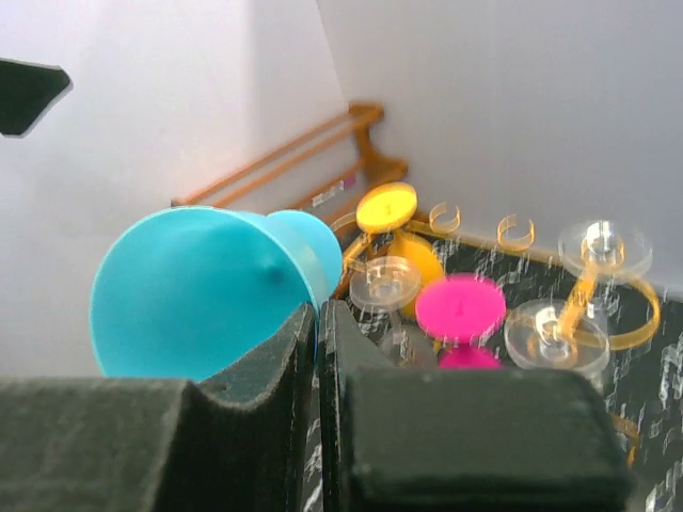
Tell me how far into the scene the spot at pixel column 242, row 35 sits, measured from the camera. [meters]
0.790 m

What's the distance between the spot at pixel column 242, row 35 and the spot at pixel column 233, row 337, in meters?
0.768 m

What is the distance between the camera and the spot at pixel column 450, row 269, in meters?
0.895 m

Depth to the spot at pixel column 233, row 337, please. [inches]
7.5 in

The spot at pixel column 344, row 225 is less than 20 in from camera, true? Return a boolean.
false

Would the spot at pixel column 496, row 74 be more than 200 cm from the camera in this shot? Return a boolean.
false

